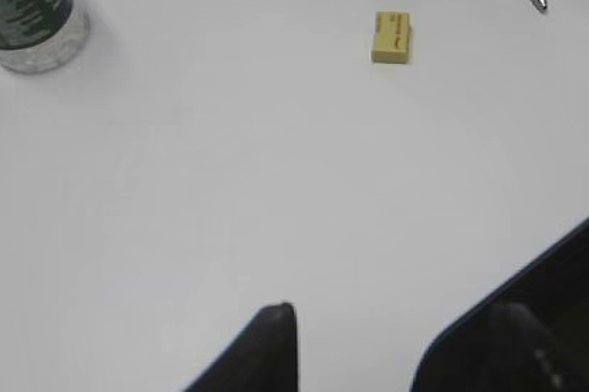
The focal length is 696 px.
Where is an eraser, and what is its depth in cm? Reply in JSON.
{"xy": [393, 38], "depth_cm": 41.7}
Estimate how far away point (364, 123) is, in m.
0.400
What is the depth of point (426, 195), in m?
0.375
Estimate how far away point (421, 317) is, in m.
0.341
